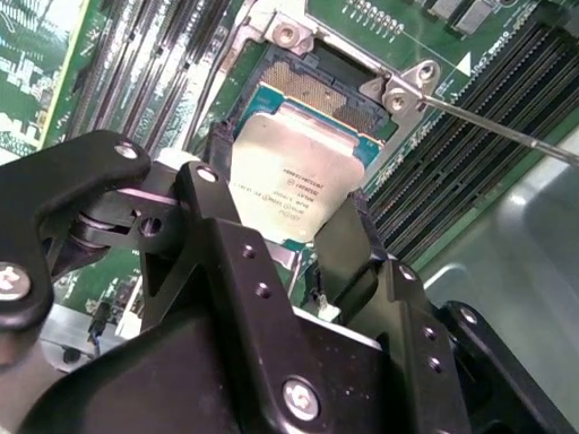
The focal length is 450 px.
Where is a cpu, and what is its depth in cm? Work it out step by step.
Pixel: (301, 176)
Opposite edges: (234, 142), (342, 200)
Size in pixels = √((342 - 234)² + (200 - 142)²) = 123 px
Actual size ≈ 4.2 cm
Distance = focal length × actual size / size in pixels = 450 × 4.2 / 123 = 15.4 cm
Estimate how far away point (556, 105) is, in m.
0.16
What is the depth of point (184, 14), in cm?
14.7
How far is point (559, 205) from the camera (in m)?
0.17
